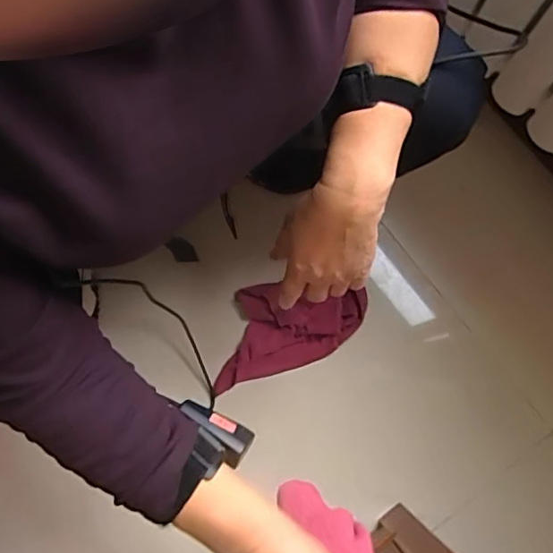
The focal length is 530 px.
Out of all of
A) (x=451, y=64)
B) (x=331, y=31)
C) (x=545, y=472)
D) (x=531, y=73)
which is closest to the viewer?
(x=331, y=31)

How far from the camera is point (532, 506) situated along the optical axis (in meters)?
0.759

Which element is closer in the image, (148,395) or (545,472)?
(148,395)

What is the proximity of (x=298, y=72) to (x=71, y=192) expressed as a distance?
15.1 cm

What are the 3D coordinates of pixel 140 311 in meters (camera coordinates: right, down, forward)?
(-0.198, 0.051, 0.767)

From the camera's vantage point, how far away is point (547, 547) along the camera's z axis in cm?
74.1

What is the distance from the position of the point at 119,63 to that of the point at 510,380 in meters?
0.734

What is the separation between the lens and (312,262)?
464 millimetres

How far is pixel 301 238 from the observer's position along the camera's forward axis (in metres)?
0.458

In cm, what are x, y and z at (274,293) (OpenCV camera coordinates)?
(-0.4, 2.5, 76.9)

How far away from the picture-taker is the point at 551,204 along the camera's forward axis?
2.726ft

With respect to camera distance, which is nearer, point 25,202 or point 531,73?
point 25,202

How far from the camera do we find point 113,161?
26.9cm

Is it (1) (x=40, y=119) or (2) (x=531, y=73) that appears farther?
(2) (x=531, y=73)

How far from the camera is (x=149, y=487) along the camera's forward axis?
0.390 metres

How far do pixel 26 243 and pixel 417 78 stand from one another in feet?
1.046

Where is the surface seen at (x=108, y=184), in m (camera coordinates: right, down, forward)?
(-0.088, -0.048, 0.274)

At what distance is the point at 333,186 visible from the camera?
0.419 m

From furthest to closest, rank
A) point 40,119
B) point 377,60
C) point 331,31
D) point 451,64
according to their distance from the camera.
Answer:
point 451,64 > point 377,60 > point 331,31 > point 40,119

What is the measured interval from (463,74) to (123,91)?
1.075 ft

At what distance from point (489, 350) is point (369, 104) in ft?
1.737

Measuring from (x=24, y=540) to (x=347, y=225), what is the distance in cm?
71.4

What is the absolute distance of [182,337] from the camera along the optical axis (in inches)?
30.06
